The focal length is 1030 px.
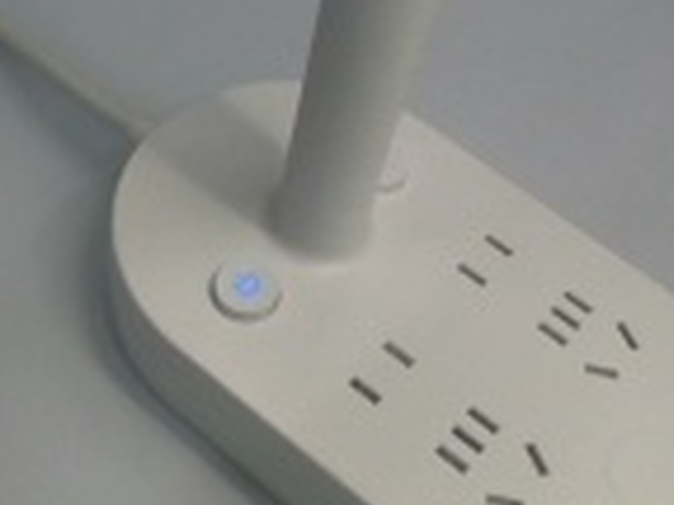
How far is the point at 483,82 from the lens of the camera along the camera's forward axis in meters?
0.34

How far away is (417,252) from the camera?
0.25 m

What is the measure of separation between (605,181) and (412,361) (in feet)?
0.39

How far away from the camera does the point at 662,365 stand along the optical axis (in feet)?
0.81

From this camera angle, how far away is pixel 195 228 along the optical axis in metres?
0.25

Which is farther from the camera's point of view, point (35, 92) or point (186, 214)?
point (35, 92)

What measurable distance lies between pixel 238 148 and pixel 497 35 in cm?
13.1

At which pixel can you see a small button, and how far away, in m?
(247,294), 0.236 m

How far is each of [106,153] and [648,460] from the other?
6.65 inches

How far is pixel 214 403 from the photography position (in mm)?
233

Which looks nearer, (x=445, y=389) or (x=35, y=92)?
(x=445, y=389)

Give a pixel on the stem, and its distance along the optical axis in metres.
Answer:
(346, 30), 0.193 metres

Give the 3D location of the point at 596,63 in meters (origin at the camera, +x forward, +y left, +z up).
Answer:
(0.354, -0.090, 0.065)

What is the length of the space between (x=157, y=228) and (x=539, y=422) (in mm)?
100

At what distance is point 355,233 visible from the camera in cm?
24.2

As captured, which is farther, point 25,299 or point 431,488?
point 25,299

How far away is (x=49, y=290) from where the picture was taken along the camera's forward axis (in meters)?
0.27

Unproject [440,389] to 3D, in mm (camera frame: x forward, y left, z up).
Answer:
(232, -23, -31)

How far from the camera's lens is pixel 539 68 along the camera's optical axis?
348mm
